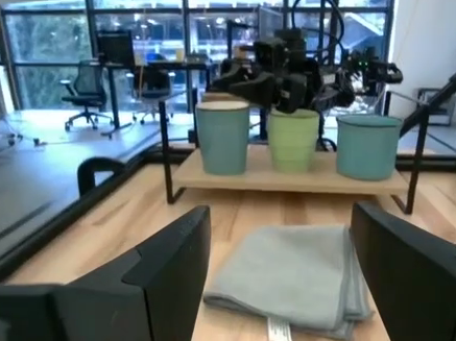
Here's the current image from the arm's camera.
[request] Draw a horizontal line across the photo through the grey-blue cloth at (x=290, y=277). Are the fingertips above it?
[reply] Yes
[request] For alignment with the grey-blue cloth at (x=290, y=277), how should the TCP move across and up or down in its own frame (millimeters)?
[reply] 35 mm right, 193 mm down
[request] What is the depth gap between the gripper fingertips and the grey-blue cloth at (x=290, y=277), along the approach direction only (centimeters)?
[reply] About 20.8 cm
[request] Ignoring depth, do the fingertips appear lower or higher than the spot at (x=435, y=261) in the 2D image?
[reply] Higher
